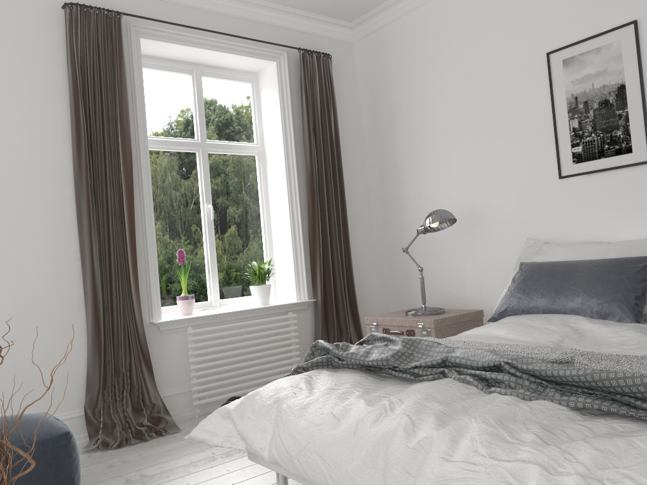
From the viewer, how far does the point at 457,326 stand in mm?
3640

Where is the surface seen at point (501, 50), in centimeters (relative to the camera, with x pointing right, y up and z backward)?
(122, 131, -384)

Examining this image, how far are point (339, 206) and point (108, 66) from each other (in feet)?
6.57

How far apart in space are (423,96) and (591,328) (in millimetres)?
2413

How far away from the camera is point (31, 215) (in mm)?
3308

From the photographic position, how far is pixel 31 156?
10.9 ft

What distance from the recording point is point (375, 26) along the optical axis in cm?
476

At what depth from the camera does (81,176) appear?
344cm

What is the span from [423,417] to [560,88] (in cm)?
269

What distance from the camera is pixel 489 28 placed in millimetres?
3904

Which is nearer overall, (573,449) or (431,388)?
(573,449)

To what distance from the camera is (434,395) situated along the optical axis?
5.77 ft

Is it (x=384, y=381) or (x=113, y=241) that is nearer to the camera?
(x=384, y=381)

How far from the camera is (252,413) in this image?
7.02ft

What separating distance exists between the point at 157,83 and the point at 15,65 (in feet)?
3.56

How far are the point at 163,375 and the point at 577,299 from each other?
8.46 ft

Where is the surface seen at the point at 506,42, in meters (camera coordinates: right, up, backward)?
(1.24, 1.36, -3.81)

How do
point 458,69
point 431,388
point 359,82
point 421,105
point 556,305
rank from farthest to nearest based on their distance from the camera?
point 359,82 > point 421,105 > point 458,69 > point 556,305 > point 431,388

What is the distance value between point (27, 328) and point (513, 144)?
3269 mm

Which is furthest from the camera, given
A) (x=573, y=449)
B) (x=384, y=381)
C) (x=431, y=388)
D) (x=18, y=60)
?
(x=18, y=60)

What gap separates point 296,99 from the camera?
15.0 ft

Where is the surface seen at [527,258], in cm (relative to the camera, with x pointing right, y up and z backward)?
(126, -10, -347)
